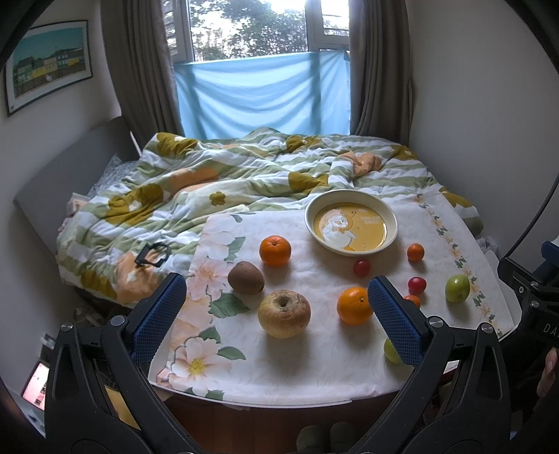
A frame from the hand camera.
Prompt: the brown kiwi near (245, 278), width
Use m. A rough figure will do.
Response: ~0.06 m

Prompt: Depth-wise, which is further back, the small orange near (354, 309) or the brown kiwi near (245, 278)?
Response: the brown kiwi

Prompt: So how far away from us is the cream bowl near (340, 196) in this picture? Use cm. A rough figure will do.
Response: ~50 cm

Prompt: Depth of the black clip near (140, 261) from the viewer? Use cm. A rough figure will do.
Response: ~64 cm

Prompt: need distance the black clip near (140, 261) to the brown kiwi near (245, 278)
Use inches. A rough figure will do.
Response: ~21 in

